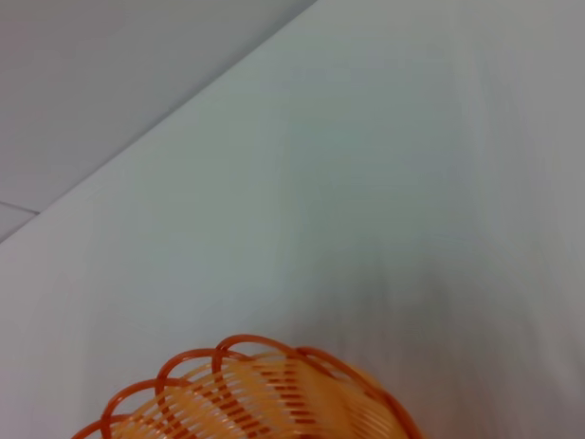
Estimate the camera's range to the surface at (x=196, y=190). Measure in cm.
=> 36.8
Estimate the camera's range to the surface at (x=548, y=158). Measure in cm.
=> 21.8
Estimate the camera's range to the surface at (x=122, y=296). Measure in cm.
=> 39.1
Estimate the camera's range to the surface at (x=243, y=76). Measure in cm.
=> 36.8
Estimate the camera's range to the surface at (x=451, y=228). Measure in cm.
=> 23.8
